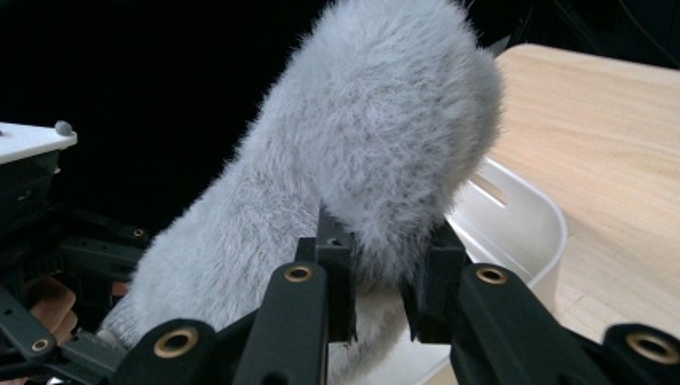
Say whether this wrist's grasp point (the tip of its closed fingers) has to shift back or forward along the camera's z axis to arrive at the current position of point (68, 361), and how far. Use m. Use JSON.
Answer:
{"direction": "forward", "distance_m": 0.034}

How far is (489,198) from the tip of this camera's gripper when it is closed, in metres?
0.186

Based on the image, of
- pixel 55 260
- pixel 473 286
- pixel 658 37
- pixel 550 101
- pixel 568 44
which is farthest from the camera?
pixel 568 44

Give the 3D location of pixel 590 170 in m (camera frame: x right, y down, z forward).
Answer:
(0.220, -0.019, 0.303)

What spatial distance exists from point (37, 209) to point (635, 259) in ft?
1.264

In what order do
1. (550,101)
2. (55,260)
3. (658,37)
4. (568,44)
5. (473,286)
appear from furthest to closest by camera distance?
(568,44), (658,37), (550,101), (55,260), (473,286)

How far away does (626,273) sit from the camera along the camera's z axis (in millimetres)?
243

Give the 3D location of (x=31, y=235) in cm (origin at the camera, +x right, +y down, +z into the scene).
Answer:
(-16.3, 2.3, 18.4)

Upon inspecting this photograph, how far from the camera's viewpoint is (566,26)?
1119 millimetres

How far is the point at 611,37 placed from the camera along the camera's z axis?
42.44 inches

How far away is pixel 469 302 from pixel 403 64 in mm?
53

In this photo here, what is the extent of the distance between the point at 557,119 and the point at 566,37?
3.420 ft

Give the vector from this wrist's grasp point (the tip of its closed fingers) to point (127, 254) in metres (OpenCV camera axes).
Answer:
(-0.131, 0.029, 0.087)

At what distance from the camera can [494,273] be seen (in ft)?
0.233

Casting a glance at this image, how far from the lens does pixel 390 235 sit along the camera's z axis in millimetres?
83

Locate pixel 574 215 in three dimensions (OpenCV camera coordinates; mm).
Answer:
(193, 19, 284)

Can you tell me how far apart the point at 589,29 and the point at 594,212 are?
3.763 feet

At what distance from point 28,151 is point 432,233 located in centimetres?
19.3

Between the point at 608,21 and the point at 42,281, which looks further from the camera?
the point at 608,21

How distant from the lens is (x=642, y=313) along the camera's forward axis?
0.738ft

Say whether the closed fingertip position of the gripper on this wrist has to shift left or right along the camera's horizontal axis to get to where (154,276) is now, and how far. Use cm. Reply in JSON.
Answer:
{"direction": "left", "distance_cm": 9.0}

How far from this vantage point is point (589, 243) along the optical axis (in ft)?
0.873

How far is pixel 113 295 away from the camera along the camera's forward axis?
215mm

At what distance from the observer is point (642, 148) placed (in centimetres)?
29.6

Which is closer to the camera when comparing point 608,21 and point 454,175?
point 454,175
